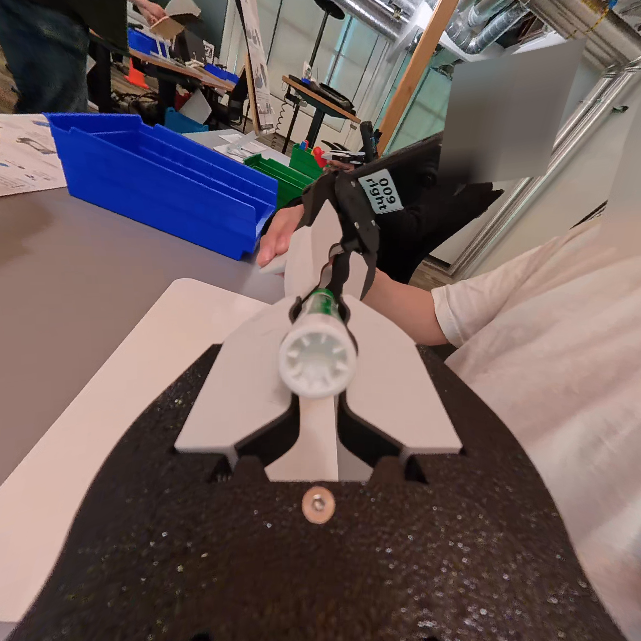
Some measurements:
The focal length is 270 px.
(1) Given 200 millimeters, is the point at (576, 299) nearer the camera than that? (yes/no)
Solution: no
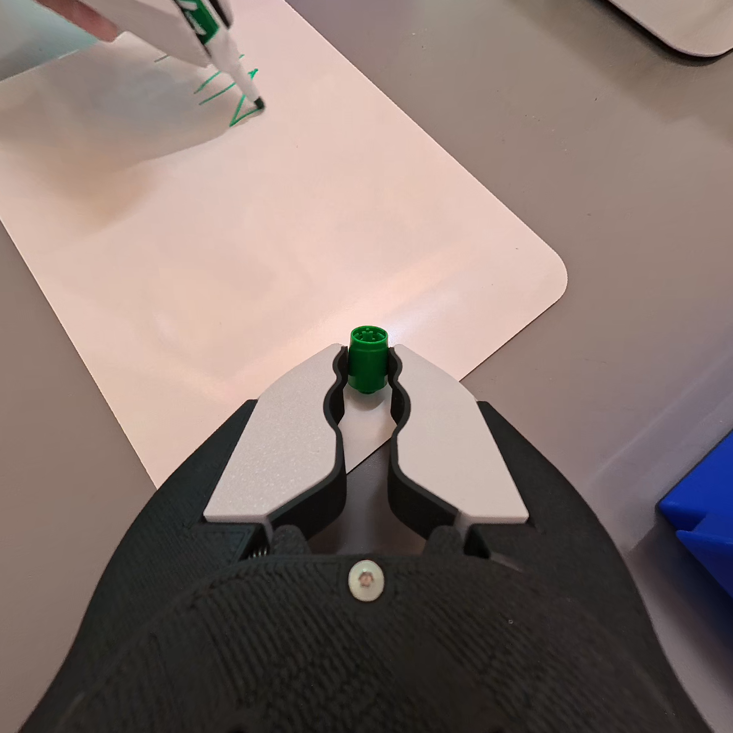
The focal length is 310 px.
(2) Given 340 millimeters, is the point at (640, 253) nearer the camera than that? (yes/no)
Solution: yes
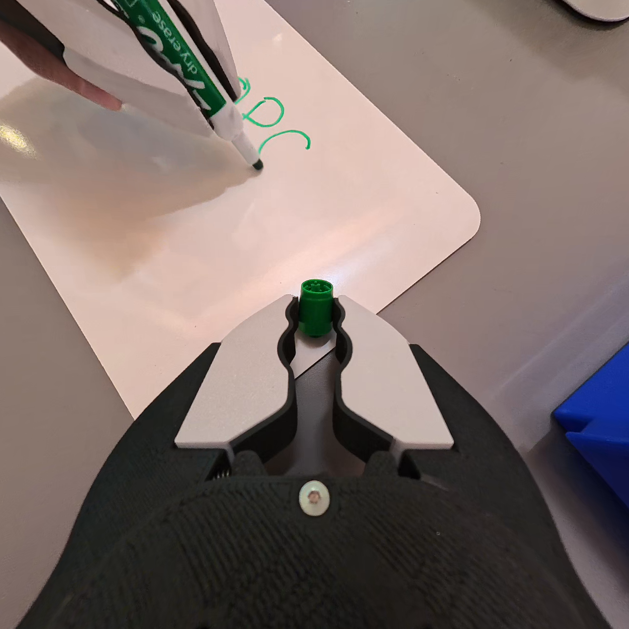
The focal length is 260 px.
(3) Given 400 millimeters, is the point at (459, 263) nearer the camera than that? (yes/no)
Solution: yes
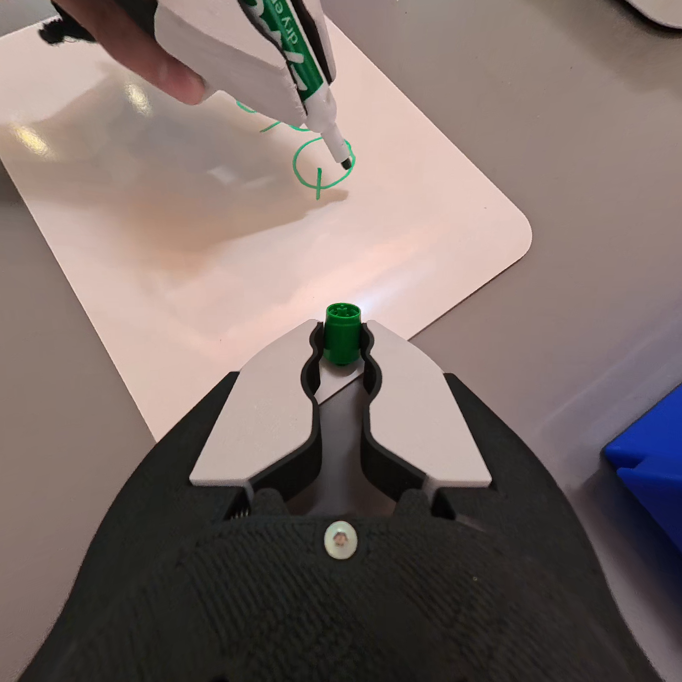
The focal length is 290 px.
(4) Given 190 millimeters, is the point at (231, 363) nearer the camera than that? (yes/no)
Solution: yes
